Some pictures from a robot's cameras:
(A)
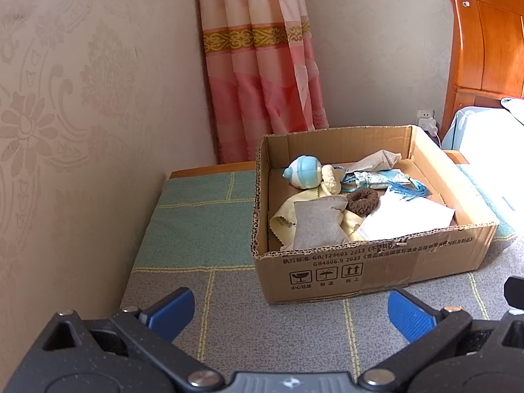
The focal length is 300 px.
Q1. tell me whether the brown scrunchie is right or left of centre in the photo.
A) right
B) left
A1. A

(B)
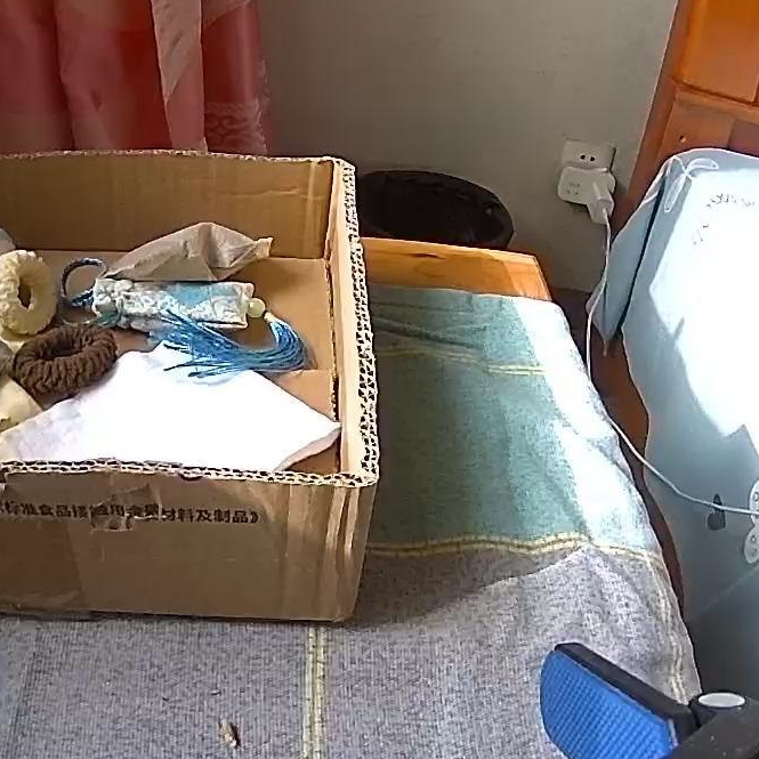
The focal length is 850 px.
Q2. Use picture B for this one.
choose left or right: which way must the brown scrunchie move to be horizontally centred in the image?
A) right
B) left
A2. A

